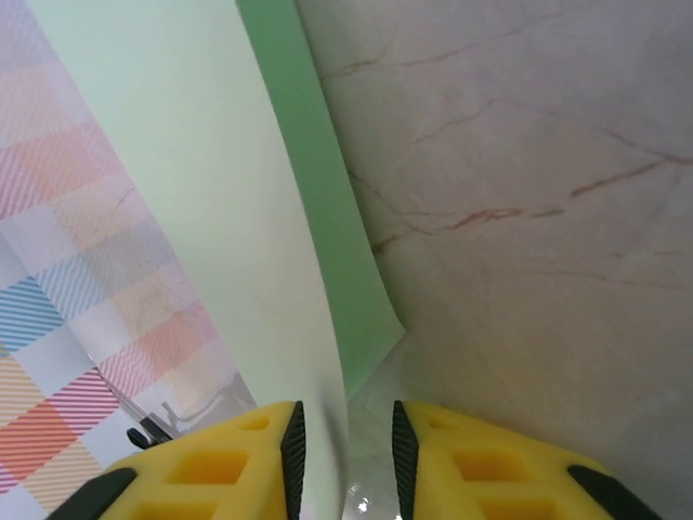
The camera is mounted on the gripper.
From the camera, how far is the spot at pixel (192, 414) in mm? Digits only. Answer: 303
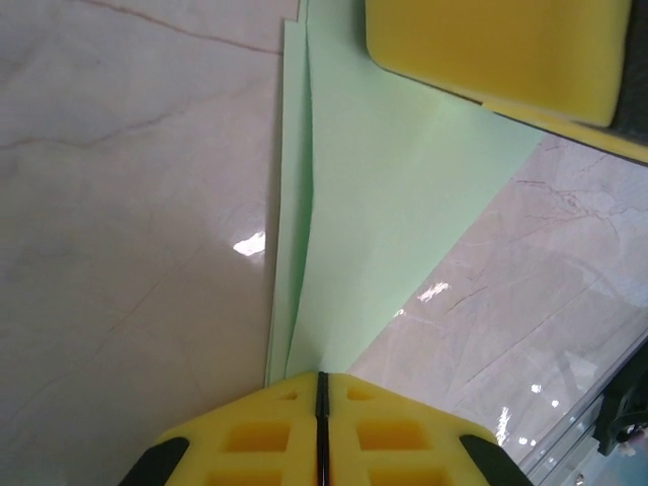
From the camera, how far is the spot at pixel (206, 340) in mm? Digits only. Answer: 72
